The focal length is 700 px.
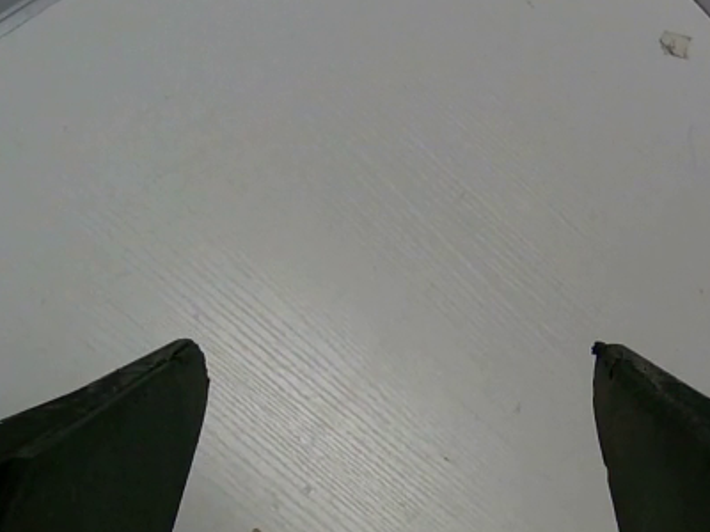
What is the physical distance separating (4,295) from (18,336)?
0.020 metres

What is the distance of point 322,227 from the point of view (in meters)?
0.376

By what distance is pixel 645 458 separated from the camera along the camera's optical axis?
111mm

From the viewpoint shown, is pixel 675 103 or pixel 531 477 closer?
pixel 531 477

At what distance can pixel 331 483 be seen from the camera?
0.340 meters

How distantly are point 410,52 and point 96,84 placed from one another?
7.01 inches

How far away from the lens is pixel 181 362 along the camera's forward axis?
0.450 feet

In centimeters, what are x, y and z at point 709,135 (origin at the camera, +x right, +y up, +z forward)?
(25.6, 9.5, 48.2)

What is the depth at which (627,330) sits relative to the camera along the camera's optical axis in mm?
416

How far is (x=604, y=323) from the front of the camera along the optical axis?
412mm

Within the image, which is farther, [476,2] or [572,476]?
[476,2]

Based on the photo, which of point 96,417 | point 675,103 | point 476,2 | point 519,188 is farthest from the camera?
point 675,103

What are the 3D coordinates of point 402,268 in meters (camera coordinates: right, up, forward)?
(0.026, -0.002, 0.383)

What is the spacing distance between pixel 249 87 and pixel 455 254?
0.145m

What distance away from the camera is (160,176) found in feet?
1.176

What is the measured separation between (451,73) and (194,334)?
0.727 feet

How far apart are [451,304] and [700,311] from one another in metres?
0.180

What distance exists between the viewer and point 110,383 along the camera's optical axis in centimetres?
11.8

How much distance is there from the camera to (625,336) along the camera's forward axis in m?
0.414

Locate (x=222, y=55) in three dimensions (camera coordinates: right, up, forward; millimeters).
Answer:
(-71, 113, 386)

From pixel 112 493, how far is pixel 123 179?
0.877 feet

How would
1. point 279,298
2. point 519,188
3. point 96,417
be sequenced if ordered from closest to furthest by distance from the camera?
point 96,417
point 279,298
point 519,188
